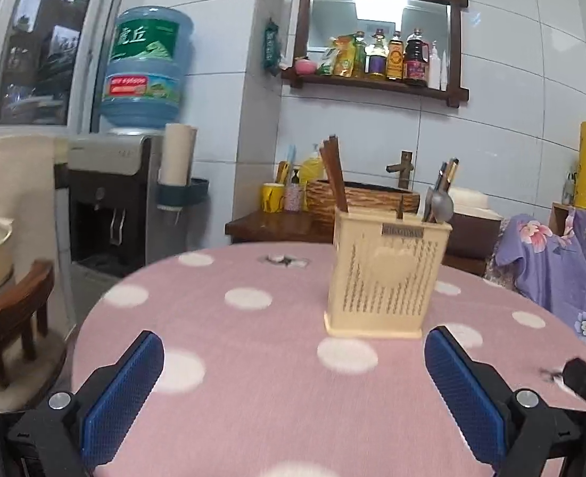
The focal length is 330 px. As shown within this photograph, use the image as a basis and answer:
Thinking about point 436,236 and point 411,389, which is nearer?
point 411,389

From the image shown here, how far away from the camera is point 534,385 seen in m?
0.285

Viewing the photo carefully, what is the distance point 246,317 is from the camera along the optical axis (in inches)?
16.89

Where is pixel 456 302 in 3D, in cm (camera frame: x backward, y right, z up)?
(-53.4, 29.7, -11.7)

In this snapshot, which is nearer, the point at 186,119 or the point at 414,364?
the point at 414,364

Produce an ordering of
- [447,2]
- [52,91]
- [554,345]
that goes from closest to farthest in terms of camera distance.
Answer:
[554,345]
[52,91]
[447,2]

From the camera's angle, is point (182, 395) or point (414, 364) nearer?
point (182, 395)

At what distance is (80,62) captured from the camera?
0.811 m

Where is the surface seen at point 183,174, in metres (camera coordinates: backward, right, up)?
(-0.842, -0.298, 0.173)

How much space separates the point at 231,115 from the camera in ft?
3.223

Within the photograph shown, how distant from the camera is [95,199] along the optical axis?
0.834 m

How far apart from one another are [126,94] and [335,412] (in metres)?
0.926

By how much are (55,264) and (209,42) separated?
0.904 metres

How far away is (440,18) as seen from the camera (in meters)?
1.086

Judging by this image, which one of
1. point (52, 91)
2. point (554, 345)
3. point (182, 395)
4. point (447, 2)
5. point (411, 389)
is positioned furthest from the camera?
point (447, 2)

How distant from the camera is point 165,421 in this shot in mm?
226

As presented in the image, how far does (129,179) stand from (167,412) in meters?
0.711

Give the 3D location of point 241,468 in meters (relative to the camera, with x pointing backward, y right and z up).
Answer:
(-0.193, -0.038, -0.167)

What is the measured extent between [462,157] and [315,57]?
2.493ft

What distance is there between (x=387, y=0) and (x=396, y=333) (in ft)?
4.613

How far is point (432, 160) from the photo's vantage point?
4.066ft

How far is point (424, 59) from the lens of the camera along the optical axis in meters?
1.059

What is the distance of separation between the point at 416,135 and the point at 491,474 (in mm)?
1274
